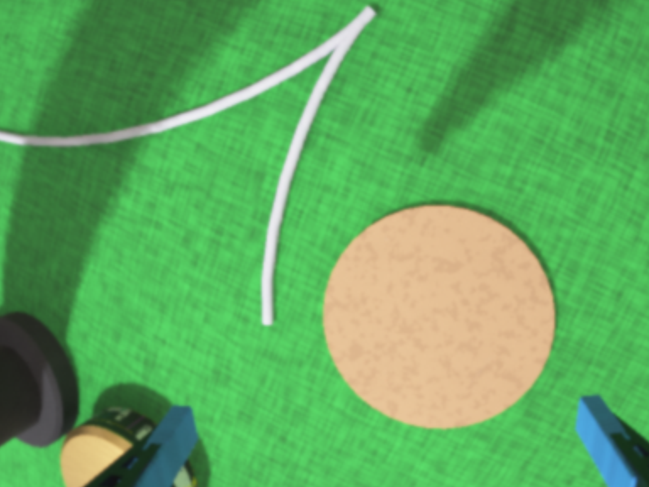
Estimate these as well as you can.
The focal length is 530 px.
Question: Sideways, where's the can near (105,447) compared to the fingertips? Roughly is fine.
Answer: Left by 15 centimeters

Question: How far left/right must the TCP travel to sit in line with the coaster near (438,317)? Roughly is fine.
Answer: Right by 2 centimeters

Question: How far must I push the gripper forward so the fingertips line up with the can near (105,447)? Roughly is fine.
Answer: 9 centimeters

Question: What side-to-side motion aligns the claw with the point at (68,54)? Roughly is fine.
Answer: Left by 18 centimeters

Question: fingertips—the point at (176,153) distance? Roughly is fine.
Answer: 18 centimeters

